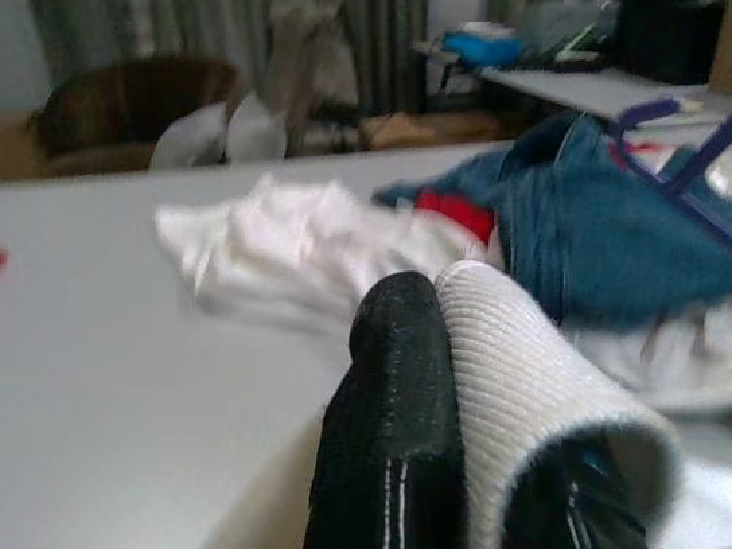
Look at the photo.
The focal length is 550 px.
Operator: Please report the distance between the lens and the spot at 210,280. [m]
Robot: 0.476
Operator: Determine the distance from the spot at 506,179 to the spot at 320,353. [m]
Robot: 0.254
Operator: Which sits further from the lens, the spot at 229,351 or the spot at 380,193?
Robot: spot at 380,193
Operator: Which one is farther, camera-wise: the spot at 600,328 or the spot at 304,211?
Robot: spot at 304,211
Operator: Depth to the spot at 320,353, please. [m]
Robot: 0.402
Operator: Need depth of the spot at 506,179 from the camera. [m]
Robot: 0.521
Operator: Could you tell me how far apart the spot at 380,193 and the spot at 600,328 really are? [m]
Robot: 0.361
